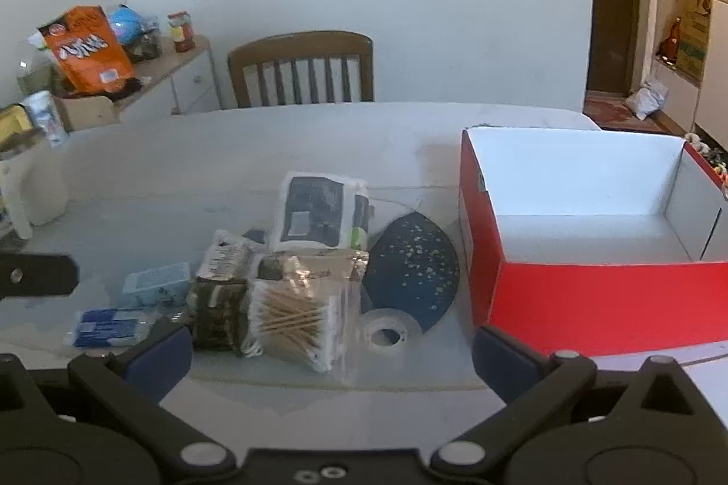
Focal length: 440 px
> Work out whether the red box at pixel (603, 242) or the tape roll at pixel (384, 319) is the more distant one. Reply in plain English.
The more distant is the red box.
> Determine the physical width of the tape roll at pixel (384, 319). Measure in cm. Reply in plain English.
Best guess: 4.6 centimeters.
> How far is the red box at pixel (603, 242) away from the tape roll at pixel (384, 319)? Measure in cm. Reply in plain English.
That's roughly 25.1 centimeters.
